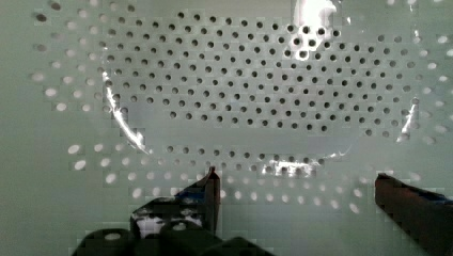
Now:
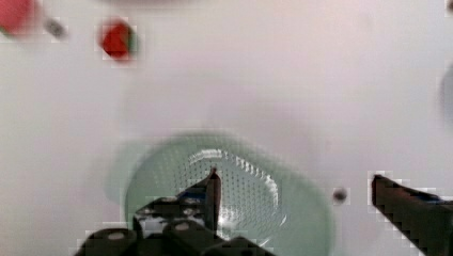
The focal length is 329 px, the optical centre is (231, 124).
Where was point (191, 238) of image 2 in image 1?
on the gripper
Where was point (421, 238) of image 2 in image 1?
on the gripper
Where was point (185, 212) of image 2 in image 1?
on the gripper
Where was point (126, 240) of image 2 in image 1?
on the gripper
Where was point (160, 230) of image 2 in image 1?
on the gripper
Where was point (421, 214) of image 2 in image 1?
on the gripper
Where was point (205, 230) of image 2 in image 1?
on the gripper
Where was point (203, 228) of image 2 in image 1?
on the gripper
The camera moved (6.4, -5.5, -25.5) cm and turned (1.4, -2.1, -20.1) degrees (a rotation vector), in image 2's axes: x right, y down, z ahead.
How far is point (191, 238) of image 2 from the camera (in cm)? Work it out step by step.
Same point in image 1: it moves with the camera, so can't triangulate
Depth ≈ 9.6 cm
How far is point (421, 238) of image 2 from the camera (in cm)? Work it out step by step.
Same point in image 1: it moves with the camera, so can't triangulate
Depth ≈ 13.1 cm
